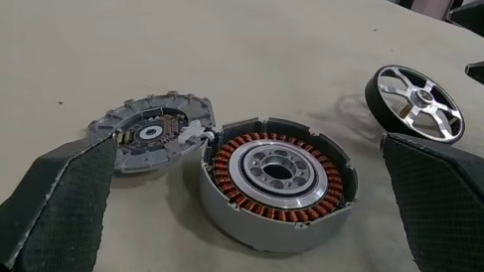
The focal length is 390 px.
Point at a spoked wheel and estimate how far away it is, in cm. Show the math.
Position in the image: (410, 105)
Endpoints: (365, 92), (460, 112)
Size in the image = √((460 - 365)² + (112 - 92)²) = 97 px
True size ≈ 8.1 cm
Distance = focal length · true size / size in the image = 390 · 8.1 / 97 = 32.6 cm
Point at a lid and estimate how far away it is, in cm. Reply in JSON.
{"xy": [159, 128], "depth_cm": 27.2}
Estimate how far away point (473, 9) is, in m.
0.26
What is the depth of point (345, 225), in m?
0.23
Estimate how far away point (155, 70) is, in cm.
36.0
